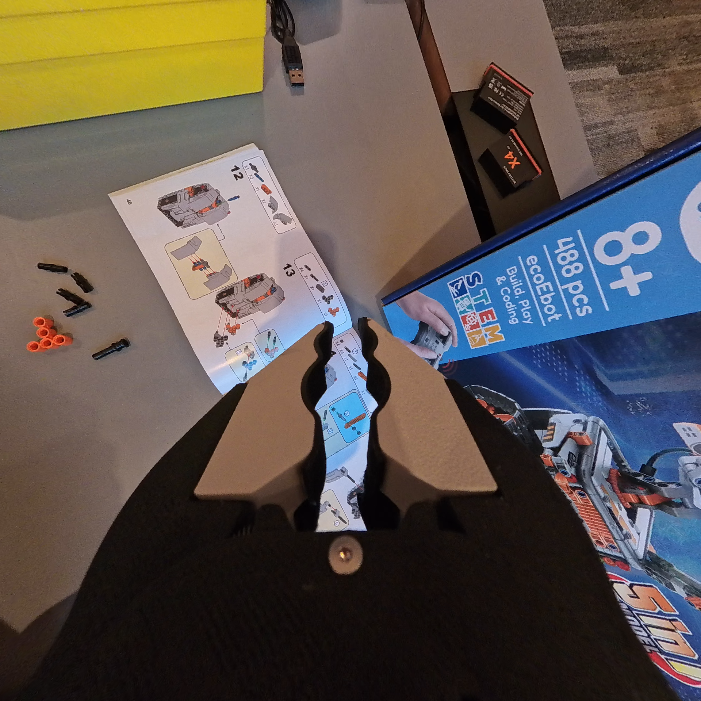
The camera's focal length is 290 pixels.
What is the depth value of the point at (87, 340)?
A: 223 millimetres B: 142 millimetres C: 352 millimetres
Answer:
A
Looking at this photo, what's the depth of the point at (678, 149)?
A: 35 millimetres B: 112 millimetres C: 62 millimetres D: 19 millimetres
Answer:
B
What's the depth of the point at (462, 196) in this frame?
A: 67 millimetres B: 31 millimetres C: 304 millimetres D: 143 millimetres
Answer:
C
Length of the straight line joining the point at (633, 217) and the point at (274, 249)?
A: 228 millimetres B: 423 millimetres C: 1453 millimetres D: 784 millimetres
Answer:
A
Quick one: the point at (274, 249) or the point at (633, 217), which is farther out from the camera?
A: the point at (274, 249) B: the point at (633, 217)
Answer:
A
